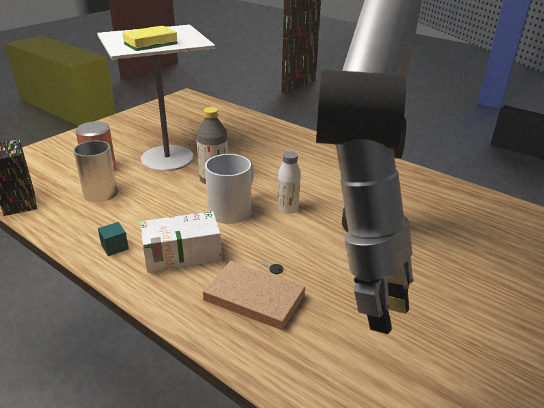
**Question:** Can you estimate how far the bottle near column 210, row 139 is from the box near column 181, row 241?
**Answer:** ~29.4 centimetres

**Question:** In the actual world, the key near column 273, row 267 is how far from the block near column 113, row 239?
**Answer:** Best guess: 29.6 centimetres.

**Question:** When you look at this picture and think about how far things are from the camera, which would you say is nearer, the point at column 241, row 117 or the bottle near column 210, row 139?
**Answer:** It's the bottle near column 210, row 139.

